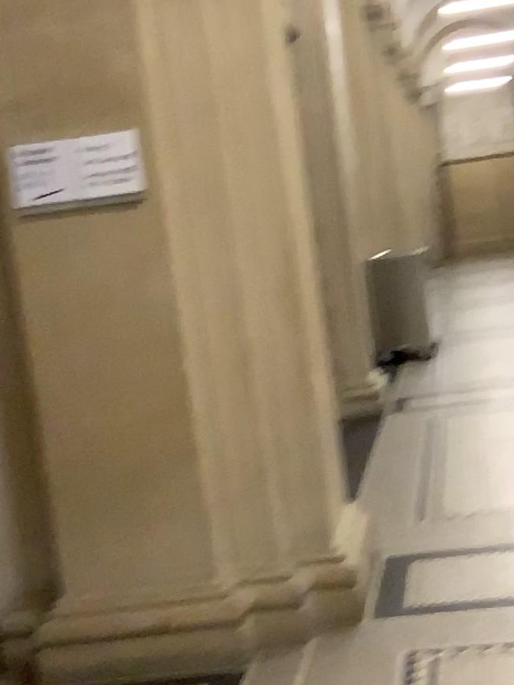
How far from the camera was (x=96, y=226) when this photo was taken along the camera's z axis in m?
4.23

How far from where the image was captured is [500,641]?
4.14 metres

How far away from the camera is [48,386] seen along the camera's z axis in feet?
14.2

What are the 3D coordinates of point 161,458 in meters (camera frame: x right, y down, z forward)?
(-0.32, 0.39, 4.32)

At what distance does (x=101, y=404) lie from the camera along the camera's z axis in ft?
14.1

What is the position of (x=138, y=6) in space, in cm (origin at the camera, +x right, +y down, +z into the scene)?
(-39, -112, 423)

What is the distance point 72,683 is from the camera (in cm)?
428

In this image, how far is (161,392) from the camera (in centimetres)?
429

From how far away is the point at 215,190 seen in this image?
4.41 m

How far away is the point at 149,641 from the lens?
170 inches

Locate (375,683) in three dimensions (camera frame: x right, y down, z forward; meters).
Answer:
(0.37, 1.05, 3.92)

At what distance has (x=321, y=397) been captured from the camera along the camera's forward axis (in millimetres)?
4816
